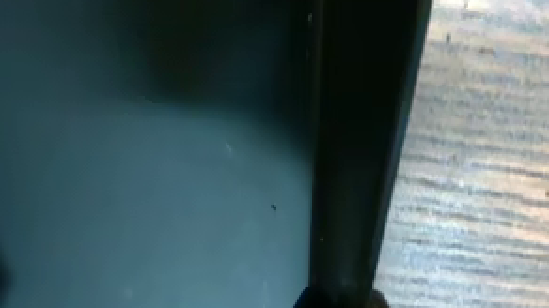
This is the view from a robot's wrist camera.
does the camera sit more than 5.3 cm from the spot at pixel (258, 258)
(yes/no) Yes
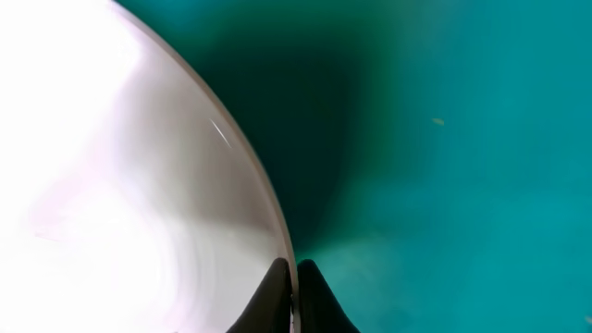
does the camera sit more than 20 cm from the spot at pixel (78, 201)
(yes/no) No
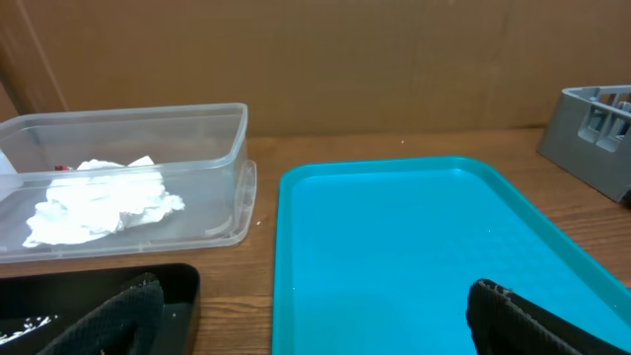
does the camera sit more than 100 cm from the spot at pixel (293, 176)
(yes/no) No
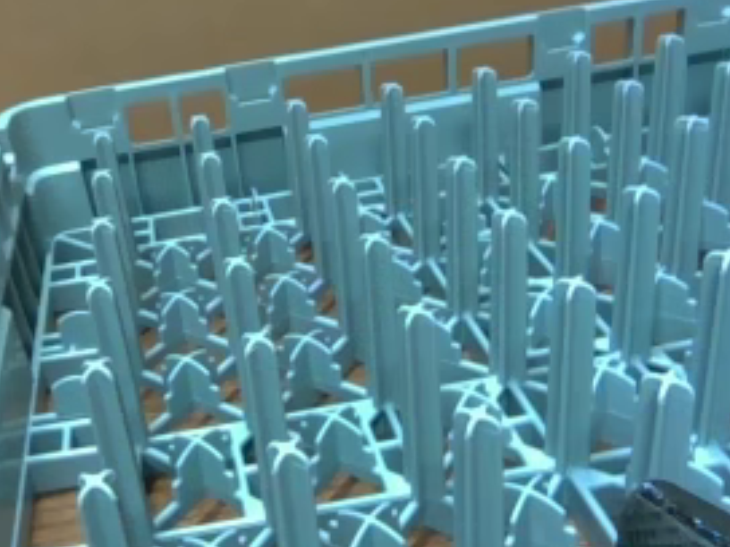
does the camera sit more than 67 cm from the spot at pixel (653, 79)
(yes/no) No
